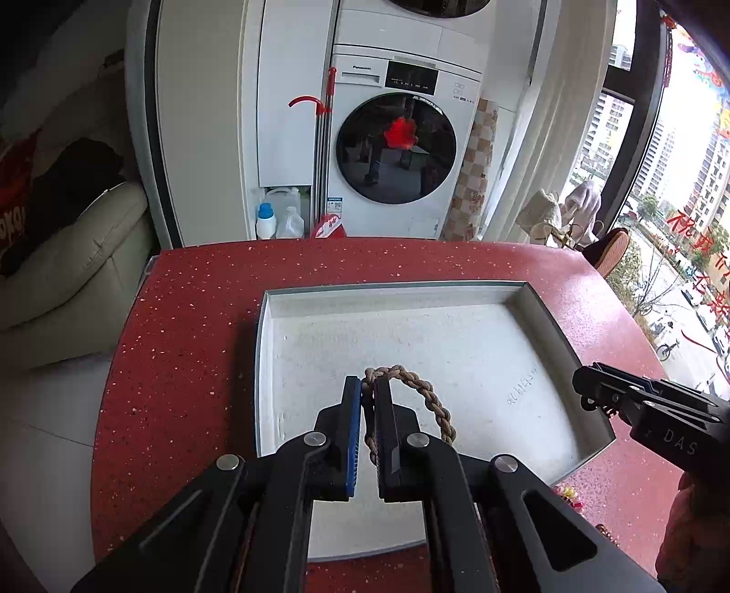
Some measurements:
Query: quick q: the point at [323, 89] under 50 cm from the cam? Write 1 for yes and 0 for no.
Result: 0
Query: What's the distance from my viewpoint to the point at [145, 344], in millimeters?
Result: Roughly 220 mm from the viewpoint.
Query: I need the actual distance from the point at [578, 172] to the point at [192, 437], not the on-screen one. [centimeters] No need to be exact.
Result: Best guess: 134 cm.
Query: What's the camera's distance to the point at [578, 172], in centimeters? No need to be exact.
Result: 79 cm from the camera.
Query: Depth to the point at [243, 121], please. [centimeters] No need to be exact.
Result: Maybe 61 cm.
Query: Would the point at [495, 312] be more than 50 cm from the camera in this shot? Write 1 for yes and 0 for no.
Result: 0
